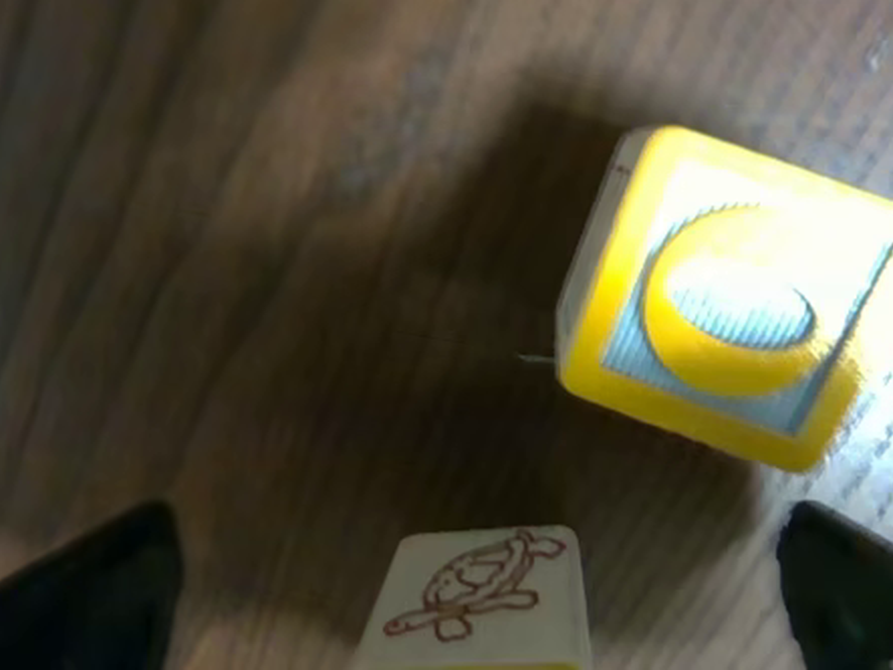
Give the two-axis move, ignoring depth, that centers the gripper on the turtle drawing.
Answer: right 0.1 centimeters, down 0.5 centimeters
